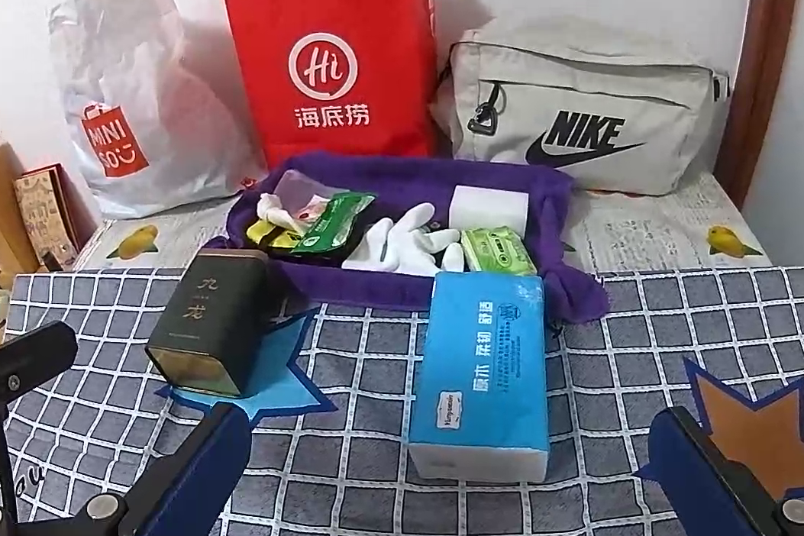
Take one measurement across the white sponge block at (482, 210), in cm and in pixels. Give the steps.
Real size ≈ 8.1 cm
Opposite edges: (448, 207), (527, 214)
Size in pixels = √((527 − 448)² + (214 − 207)²) = 79 px
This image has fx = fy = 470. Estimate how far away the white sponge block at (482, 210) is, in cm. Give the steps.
Depth = focal length × real size ÷ size in pixels = 470 × 8.1 ÷ 79 = 48.2 cm
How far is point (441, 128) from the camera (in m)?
0.585
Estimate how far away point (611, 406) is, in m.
0.344
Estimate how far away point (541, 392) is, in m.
0.296
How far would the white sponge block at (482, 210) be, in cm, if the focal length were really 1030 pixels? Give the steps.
Depth = focal length × real size ÷ size in pixels = 1030 × 8.1 ÷ 79 = 105.6 cm
